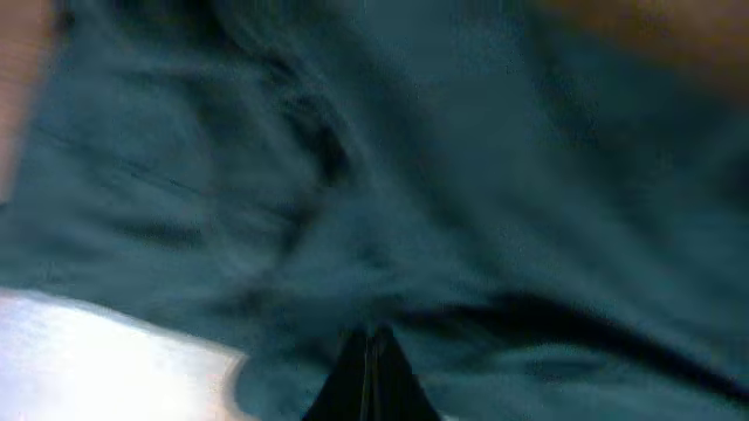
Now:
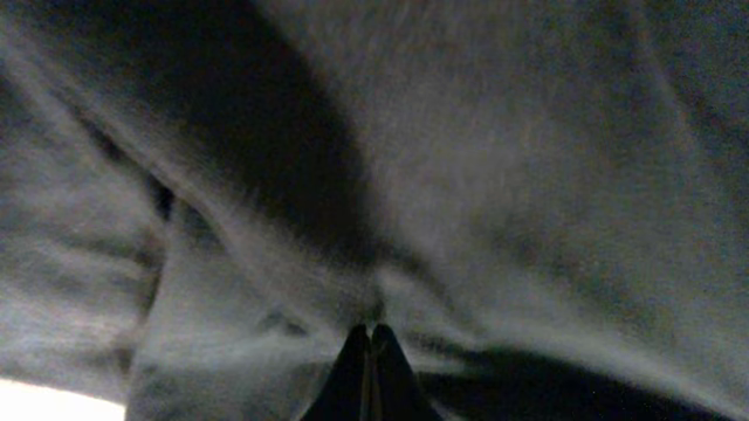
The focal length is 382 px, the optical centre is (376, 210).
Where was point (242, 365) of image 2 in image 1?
[338, 300]
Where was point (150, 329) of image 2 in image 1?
[285, 268]
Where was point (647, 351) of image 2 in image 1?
[596, 279]
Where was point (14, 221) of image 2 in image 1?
[224, 191]
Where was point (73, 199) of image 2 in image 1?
[259, 180]
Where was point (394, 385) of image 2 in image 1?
on the gripper
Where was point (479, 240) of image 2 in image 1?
[495, 205]
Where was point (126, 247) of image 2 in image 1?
[282, 212]
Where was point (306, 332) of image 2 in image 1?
[388, 268]
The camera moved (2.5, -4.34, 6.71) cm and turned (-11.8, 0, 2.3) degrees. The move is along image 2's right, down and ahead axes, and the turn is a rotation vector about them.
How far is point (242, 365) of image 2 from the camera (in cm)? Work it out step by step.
Same point in image 1: (338, 300)
Lens distortion: small
Corrected for the turn = (338, 300) rotated by (11.8, 0, -2.3) degrees = (341, 221)
Disparity in y = 221 − 365 = -144 px
Pixels from centre = 221 − 210 = 11 px
Depth = (focal length × move down − pixels from centre × move ahead) ÷ disparity = (382 × (-4.34) − 11 × 6.71) ÷ (-144) = (-1657.88 − 73.81) ÷ (-144) = -1731.69 ÷ (-144) = 12.0 cm
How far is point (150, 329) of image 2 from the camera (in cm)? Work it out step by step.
Same point in image 1: (285, 268)
Lens distortion: small
Corrected for the turn = (285, 268) rotated by (11.8, 0, -2.3) degrees = (287, 192)
Disparity in x = 287 − 150 = 137 px
Pixels from centre = 287 − 376 = -89 px
Depth = (focal length × move right − pixels from centre × move ahead) ÷ disparity = (382 × 2.5 − (-89) × 6.71) ÷ 137 = (955 − (-597.19)) ÷ 137 = 1552.19 ÷ 137 = 11.3 cm
